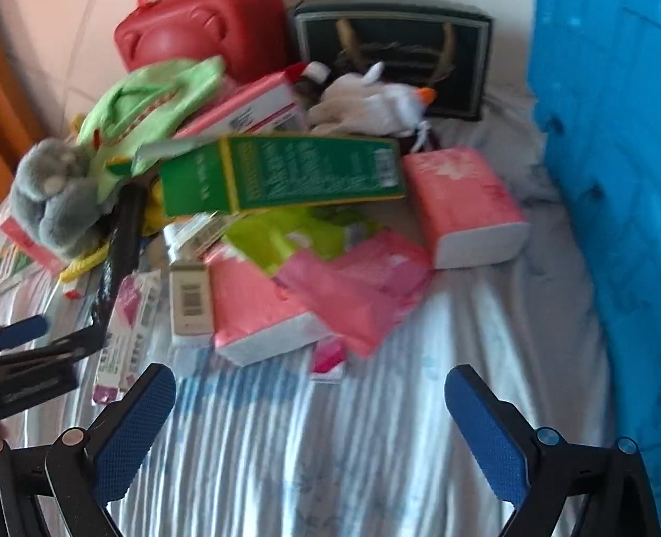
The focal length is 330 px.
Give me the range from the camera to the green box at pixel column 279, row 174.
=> Roughly 18.5 cm from the viewpoint.
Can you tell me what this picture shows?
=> A jumbled pile of boxes, soft toys and colourful packets sits on a striped, rumpled sheet beside a bright blue surface, with black and blue gripper fingers reaching in from the edges.
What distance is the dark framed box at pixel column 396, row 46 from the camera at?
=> I'd say 35.0 cm.
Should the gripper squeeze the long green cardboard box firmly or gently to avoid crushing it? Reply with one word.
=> Gently
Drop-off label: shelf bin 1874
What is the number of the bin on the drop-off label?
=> The drop-off label says bin 1874.
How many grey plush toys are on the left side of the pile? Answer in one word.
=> One
